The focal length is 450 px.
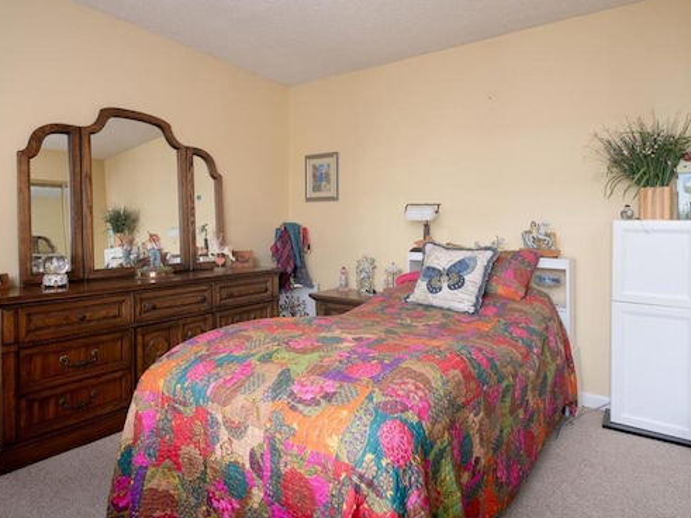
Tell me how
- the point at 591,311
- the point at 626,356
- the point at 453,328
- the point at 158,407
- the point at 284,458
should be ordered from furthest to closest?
the point at 591,311 → the point at 626,356 → the point at 453,328 → the point at 158,407 → the point at 284,458

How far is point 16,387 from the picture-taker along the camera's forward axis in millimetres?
2378

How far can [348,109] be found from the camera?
4.09 metres

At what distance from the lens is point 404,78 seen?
3728 millimetres

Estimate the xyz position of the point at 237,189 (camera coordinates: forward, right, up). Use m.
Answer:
(4.06, -0.94, 0.61)

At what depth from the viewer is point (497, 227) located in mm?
3240

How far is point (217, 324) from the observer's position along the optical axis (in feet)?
10.9

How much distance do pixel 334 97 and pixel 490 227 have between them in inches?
76.6

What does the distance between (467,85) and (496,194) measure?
0.88 metres

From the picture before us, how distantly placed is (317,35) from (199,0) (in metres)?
0.83

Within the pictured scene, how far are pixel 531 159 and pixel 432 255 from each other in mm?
1082

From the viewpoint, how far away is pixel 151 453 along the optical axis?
1.54m

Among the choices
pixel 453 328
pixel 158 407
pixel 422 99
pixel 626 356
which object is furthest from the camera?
pixel 422 99

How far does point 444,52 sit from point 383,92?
0.61 m

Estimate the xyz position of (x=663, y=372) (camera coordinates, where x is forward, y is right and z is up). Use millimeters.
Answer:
(2333, 1780, -634)

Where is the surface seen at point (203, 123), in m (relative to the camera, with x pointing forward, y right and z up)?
(3.78, -1.14, 1.10)

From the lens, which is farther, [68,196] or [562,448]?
[68,196]

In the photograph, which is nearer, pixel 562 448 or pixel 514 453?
pixel 514 453

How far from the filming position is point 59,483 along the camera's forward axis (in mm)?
2235

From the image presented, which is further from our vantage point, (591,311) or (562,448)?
(591,311)

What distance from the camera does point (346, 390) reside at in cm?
127

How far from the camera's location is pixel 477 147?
3.34 m

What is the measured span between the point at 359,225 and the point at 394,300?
57.5 inches
